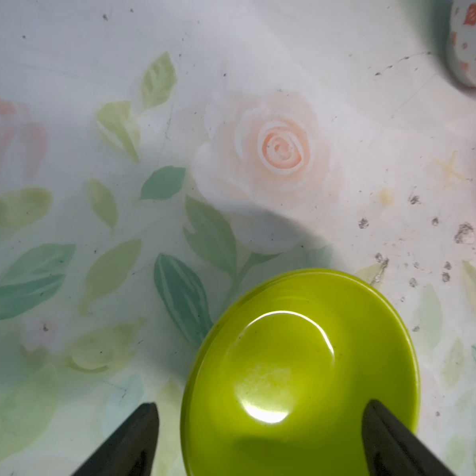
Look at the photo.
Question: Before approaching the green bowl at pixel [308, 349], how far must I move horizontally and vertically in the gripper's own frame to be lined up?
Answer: It's 2.9 centimeters right and 3.0 centimeters down in the gripper's frame.

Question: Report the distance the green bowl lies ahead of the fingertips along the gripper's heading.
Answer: 5.4 centimeters.

